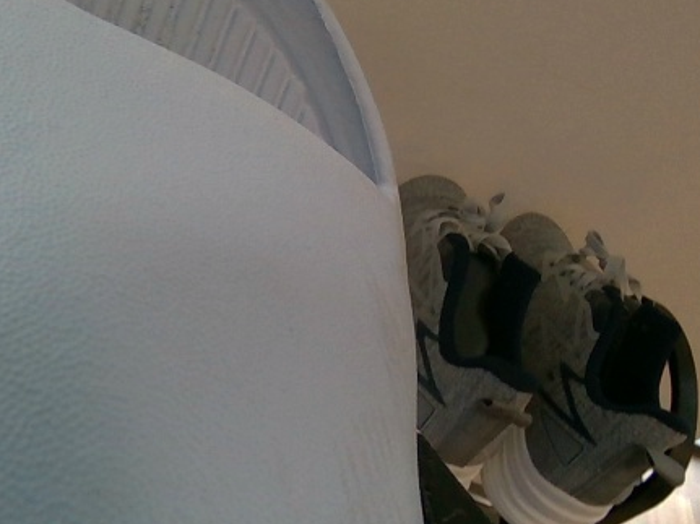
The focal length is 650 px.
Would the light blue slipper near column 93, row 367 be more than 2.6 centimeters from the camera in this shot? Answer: yes
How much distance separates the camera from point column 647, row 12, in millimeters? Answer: 397 millimeters
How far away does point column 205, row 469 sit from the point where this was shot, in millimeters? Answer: 61 millimeters
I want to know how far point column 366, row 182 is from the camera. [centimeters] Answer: 9.0 centimeters
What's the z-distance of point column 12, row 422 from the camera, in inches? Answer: 2.2 inches
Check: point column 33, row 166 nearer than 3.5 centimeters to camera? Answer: no
